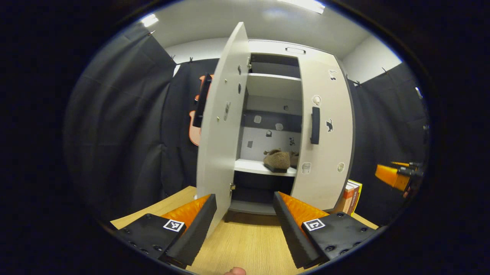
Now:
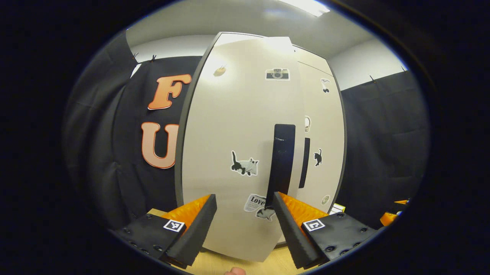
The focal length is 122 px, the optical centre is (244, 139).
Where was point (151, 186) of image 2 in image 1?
[192, 165]
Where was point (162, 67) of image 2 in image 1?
[201, 67]
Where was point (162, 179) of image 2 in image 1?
hidden
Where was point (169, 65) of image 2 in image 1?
[207, 66]
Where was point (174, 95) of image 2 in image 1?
hidden
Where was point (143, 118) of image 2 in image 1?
[190, 108]
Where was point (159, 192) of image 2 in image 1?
hidden
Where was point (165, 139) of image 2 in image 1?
hidden
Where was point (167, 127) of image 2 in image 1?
hidden
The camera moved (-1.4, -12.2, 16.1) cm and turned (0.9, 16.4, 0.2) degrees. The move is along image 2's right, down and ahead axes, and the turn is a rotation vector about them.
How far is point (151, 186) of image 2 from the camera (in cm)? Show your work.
Same point in image 1: (192, 165)
Lens distortion: too large to triangulate
Depth ~ 63.5 cm
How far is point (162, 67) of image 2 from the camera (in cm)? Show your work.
Same point in image 1: (201, 67)
Lens distortion: too large to triangulate
Depth ~ 65.8 cm
